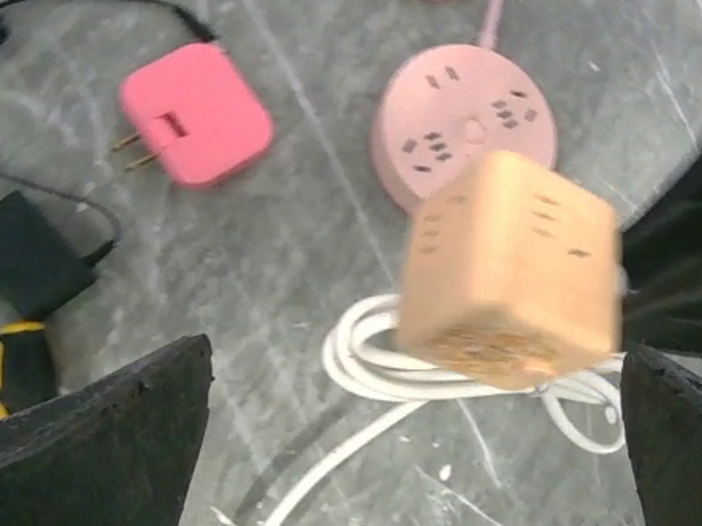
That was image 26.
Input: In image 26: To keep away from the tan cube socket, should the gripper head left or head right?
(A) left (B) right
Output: (A)
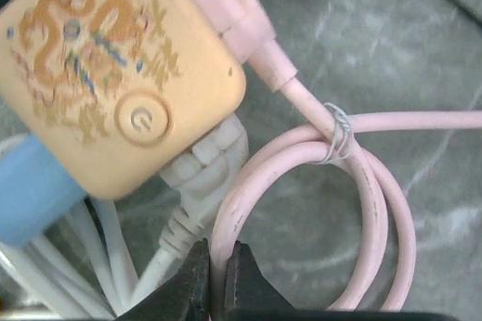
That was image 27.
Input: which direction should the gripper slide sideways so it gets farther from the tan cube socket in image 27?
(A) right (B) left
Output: (A)
